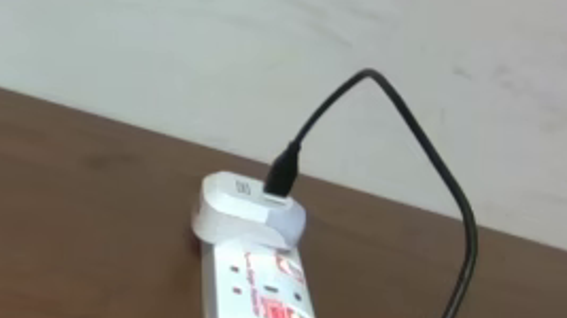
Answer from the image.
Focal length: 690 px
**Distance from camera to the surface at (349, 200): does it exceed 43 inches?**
nope

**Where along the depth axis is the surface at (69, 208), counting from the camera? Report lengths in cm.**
44.6 centimetres

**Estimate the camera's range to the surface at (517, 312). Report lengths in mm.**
570 millimetres

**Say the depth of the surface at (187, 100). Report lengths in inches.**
24.0 inches

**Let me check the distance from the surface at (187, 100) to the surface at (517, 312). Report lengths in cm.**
31.3 centimetres

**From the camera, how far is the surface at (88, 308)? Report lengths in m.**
0.364 metres

